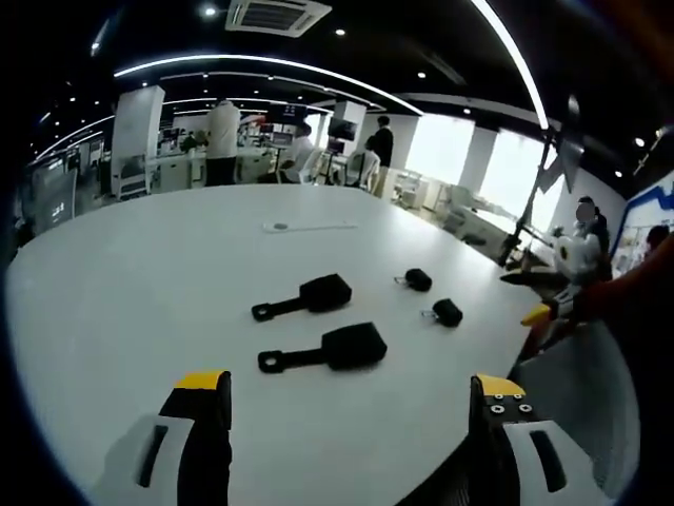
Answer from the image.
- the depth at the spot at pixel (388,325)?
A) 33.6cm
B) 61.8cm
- A
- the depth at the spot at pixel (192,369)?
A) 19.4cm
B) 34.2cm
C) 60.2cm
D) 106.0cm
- A
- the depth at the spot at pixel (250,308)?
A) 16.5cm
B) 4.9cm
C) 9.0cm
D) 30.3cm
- D
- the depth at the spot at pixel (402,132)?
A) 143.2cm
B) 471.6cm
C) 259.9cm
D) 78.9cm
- B
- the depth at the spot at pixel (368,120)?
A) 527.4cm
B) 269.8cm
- A
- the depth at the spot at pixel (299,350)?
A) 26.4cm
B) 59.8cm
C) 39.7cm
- A
